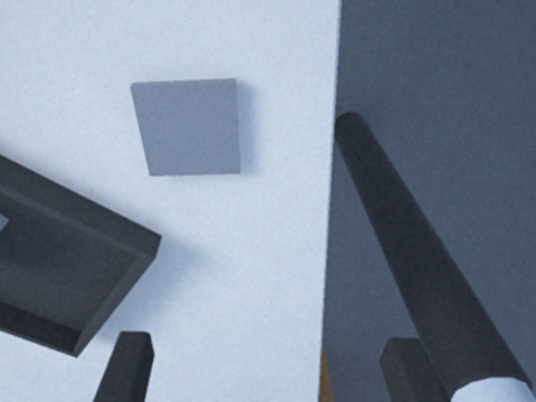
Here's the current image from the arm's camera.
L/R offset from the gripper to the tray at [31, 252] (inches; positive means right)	-7.6
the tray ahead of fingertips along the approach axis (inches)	6.4
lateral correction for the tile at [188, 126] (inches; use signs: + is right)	-1.8
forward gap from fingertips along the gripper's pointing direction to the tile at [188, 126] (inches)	6.2
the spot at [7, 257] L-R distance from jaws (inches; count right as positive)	-8.6
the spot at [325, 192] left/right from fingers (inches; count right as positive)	+2.2
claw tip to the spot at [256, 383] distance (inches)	14.8
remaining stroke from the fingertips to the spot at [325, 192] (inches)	6.5
